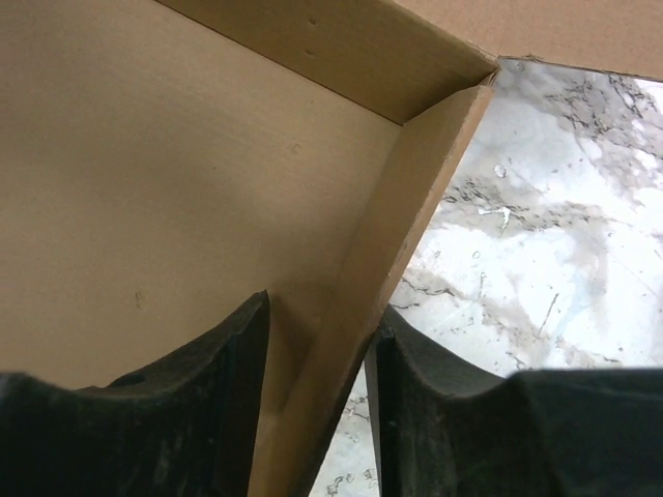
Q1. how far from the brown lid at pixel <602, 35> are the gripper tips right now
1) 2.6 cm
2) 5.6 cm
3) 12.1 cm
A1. 3

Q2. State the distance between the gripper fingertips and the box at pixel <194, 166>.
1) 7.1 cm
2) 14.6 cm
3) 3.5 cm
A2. 1

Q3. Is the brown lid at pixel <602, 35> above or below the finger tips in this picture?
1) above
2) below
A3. 1

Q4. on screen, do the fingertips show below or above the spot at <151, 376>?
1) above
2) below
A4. 1

